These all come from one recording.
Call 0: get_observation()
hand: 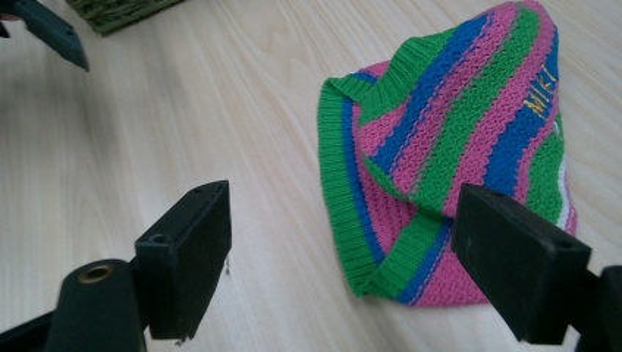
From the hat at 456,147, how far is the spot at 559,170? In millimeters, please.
Roughly 53 millimeters
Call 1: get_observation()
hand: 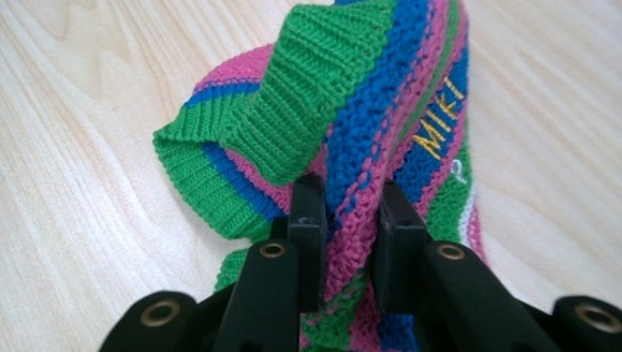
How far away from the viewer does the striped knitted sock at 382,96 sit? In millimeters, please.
Roughly 78 millimeters
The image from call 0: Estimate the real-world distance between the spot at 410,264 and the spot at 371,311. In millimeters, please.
Roughly 32 millimeters
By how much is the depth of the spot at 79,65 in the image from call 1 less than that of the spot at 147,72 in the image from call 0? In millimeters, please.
111 millimeters
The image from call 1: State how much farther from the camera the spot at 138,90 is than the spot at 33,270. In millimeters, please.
Roughly 24 millimeters
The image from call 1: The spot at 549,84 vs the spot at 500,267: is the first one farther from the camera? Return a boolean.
True
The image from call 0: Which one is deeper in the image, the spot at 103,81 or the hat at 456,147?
The spot at 103,81
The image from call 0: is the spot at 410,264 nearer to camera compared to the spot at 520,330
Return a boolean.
False
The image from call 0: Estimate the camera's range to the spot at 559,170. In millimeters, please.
Roughly 160 millimeters
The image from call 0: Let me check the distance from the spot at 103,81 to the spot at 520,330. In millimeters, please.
Roughly 328 millimeters
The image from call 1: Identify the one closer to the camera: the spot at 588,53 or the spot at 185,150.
The spot at 185,150
